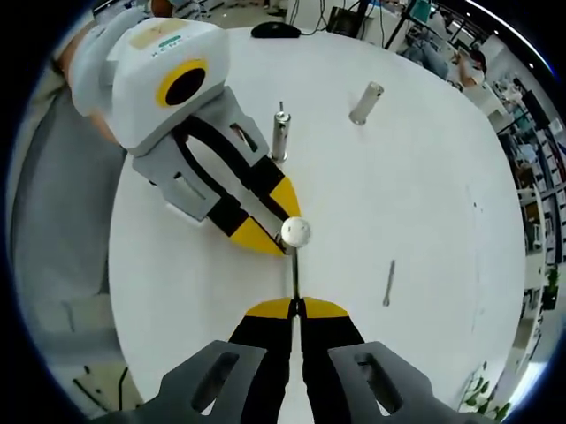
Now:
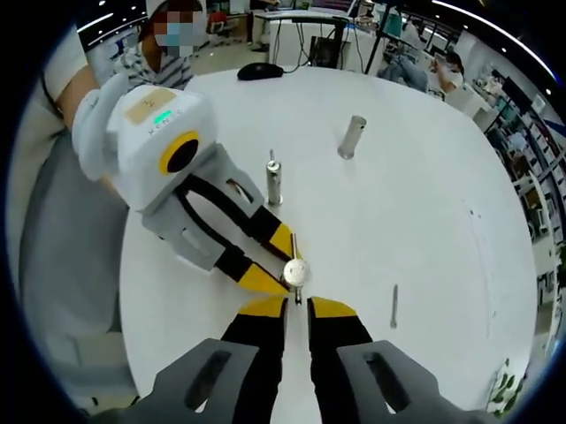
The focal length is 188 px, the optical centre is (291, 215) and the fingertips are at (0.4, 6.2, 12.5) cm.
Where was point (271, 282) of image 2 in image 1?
[266, 240]
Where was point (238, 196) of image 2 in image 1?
[241, 143]
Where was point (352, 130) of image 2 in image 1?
[368, 96]
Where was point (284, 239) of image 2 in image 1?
[285, 194]
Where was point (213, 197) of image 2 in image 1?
[214, 143]
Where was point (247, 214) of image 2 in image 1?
[248, 162]
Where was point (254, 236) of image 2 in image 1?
[253, 189]
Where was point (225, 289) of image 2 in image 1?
[217, 246]
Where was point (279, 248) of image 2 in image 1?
[278, 203]
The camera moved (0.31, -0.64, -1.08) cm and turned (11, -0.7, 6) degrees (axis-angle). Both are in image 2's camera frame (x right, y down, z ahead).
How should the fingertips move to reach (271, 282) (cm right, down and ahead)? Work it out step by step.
Same point in image 1: (266, 240)
Lens distortion: small
Corrected for the turn = (266, 240) rotated by (-11, 0.7, -6) degrees = (272, 281)
Parallax in x = 272 - 271 = 1 px, too small to triangulate
Depth ≈ 13.9 cm
Right of the camera ≈ -1.6 cm
Down from the camera ≈ 5.2 cm
From the fingertips = (right, down, depth) - fingertips = (-1.6, 5.2, 13.9) - (0.4, 6.2, 12.5) = (-2.0, -1.0, 1.4) cm
Between the fingers? maybe
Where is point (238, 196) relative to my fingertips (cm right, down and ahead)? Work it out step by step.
Same point in image 1: (241, 143)
Lens distortion: small
Corrected for the turn = (241, 143) rotated by (-11, 0.7, -6) degrees = (241, 187)
Parallax in y = 187 - 196 = -9 px, too small to triangulate
Depth ≈ 13.8 cm
Right of the camera ≈ -4.1 cm
Down from the camera ≈ -1.5 cm
From the fingertips = (right, down, depth) - fingertips = (-4.1, -1.5, 13.8) - (0.4, 6.2, 12.5) = (-4.5, -7.7, 1.3) cm
Between the fingers? no
